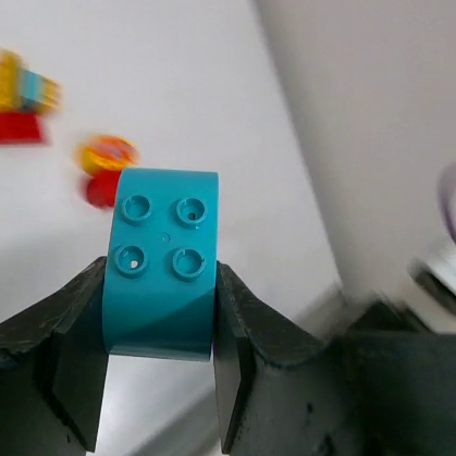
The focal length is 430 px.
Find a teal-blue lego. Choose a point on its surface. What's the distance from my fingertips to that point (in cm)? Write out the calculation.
Where the fingertips would meet: pixel (161, 269), depth ~ 14.9 cm
Teal-blue lego: pixel (162, 247), depth ~ 12.5 cm
Ahead = object depth - fingertip depth = 12.5 - 14.9 = -2.4 cm
Right of the fingertips ~ 0.1 cm
Down from the fingertips ~ -0.9 cm
Total distance = sqrt(ahead**2 + right**2 + down**2) = sqrt((-2.4)**2 + 0.1**2 + (-0.9)**2) = 2.6 cm
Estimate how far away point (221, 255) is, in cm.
63.0
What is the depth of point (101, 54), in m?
0.554
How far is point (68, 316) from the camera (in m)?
0.093
